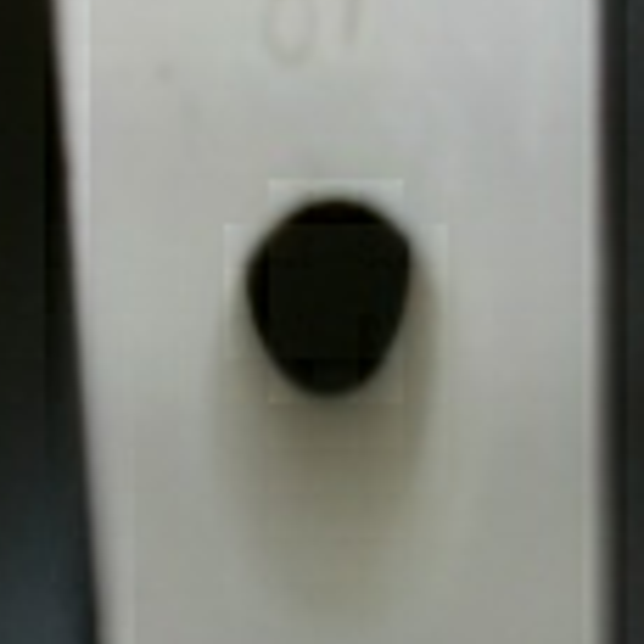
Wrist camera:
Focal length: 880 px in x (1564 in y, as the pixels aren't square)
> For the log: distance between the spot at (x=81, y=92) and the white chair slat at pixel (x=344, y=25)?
15 mm
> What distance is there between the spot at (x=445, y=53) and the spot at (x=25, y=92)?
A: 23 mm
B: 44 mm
B: 44 mm
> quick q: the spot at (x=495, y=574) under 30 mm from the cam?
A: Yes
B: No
B: No
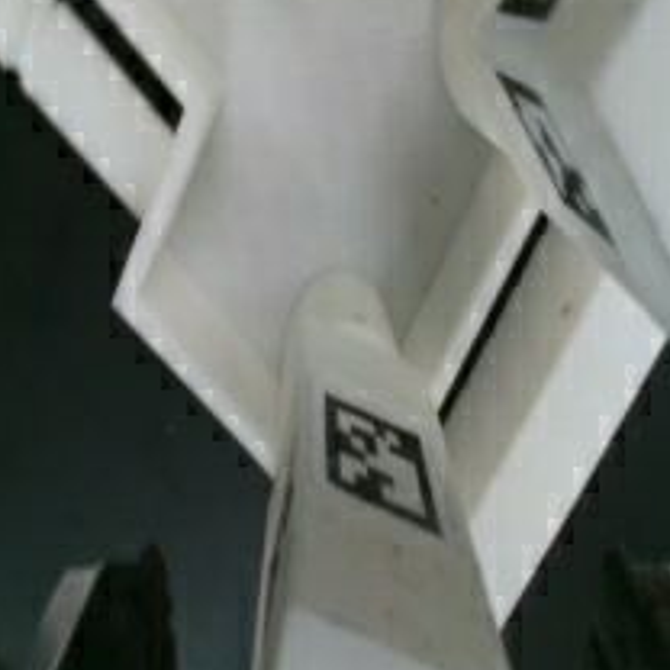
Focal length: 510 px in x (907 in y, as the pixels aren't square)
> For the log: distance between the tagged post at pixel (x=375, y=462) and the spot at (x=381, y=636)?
27 mm
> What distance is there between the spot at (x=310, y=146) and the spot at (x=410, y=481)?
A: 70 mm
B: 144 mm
A: 70 mm
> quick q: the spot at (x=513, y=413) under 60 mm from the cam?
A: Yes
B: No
B: No
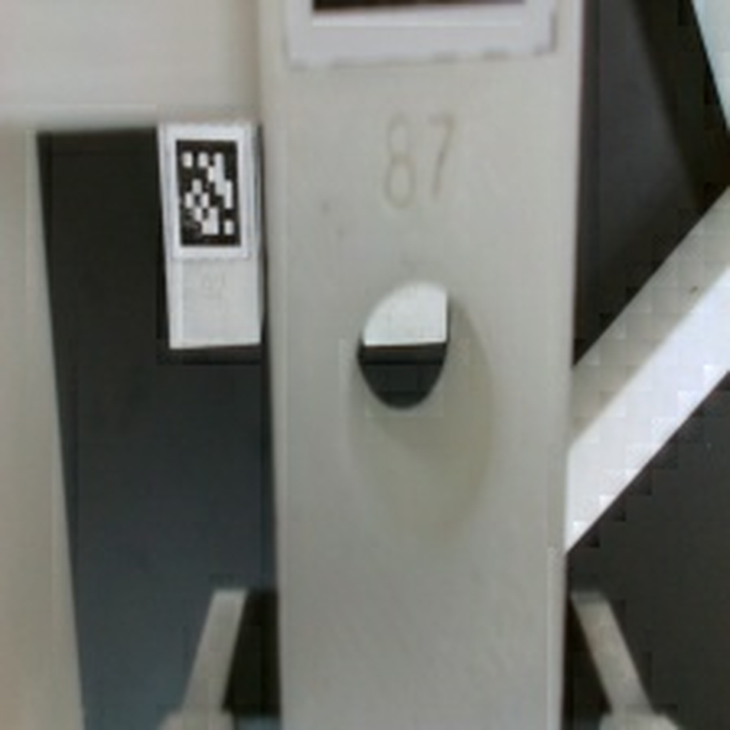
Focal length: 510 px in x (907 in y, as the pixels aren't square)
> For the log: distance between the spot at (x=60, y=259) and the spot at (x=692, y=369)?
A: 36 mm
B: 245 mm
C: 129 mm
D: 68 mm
B: 245 mm
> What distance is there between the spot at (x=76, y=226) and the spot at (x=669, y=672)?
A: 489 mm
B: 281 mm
B: 281 mm
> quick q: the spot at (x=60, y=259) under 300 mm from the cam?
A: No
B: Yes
B: Yes
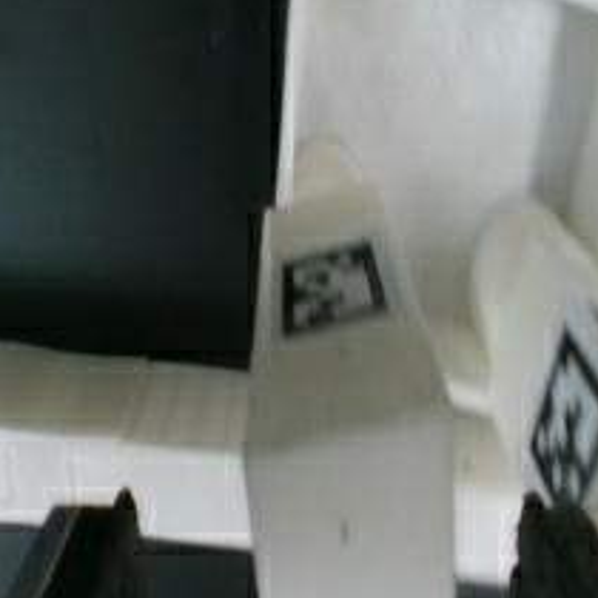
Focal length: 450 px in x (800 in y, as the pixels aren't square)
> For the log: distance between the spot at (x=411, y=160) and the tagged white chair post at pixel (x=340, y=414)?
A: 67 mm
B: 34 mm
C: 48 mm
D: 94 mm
D: 94 mm
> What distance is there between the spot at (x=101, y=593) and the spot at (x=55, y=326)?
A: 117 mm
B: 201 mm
A: 117 mm
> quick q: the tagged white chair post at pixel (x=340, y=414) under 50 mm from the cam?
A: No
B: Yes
A: No
